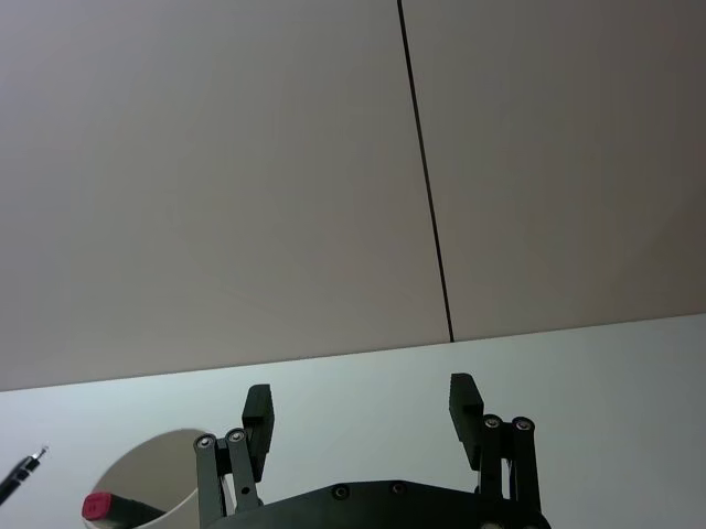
Say the depth of the spot at column 659, row 396. (Unit: centimeters) No need to be exact. 42
At what distance from the camera does the spot at column 45, row 72 appear, in centimeters? No need to be exact. 50
From this vantage point, how far off is the spot at column 207, row 377, in centimeters? No need to be exact. 62
Estimate the camera's range to the spot at column 264, row 323. (Unit: centimeters) No need to be exact. 60
